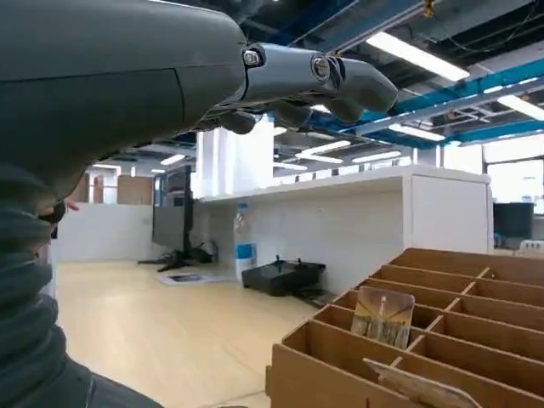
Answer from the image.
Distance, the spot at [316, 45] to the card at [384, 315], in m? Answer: about 3.77 metres
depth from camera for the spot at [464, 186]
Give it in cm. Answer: about 55 centimetres
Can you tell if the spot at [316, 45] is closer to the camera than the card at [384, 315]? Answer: no
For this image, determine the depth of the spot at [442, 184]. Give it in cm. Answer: about 52 centimetres
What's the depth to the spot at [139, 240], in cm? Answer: about 168 centimetres
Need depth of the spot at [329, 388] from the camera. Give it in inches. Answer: about 10 inches
